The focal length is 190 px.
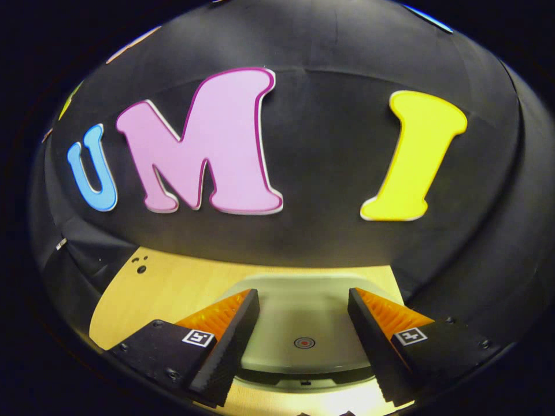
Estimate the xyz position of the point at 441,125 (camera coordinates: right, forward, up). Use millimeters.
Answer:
(254, 181, 159)

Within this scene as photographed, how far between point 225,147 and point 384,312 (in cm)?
31.2

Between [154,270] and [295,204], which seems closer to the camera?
[295,204]

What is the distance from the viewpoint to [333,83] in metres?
0.195

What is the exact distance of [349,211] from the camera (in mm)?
345

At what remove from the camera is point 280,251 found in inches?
18.88

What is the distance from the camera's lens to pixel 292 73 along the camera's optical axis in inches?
7.63

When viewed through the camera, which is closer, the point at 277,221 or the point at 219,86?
the point at 219,86

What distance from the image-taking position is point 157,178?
1.107 ft

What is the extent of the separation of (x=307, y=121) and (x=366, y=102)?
95 mm

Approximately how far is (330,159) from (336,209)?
0.118 metres

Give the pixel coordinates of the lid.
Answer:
(302, 323)

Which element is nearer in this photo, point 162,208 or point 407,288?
point 162,208

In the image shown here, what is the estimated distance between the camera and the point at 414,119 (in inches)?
7.62

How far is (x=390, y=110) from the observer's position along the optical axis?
20.0 centimetres

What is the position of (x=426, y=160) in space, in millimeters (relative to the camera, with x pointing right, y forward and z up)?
(251, 235, 98)

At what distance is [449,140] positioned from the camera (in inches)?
7.59

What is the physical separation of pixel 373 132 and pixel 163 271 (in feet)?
2.750
